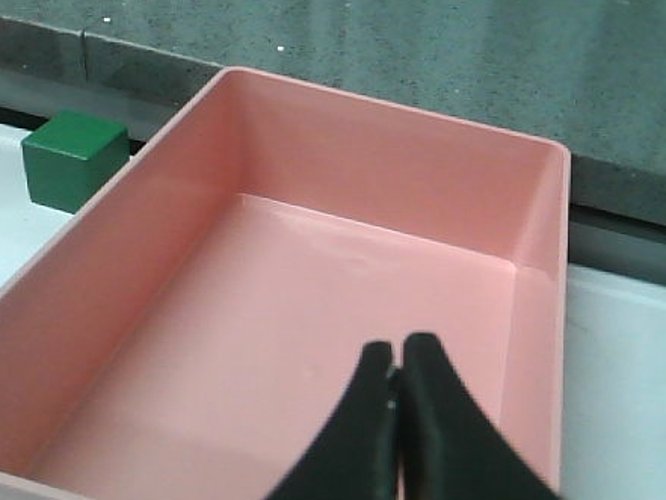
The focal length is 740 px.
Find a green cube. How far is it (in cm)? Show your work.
Position in the image: (76, 151)
Edge pixels: (30, 193), (105, 121)
Apparent size = √((105 − 30)² + (193 − 121)²) = 104 px
Real size ≈ 7.0 cm
Depth = focal length × real size ÷ apparent size = 740 × 7.0 ÷ 104 = 49.8 cm
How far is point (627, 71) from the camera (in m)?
0.64
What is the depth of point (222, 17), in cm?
59.2
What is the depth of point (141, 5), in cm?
58.1
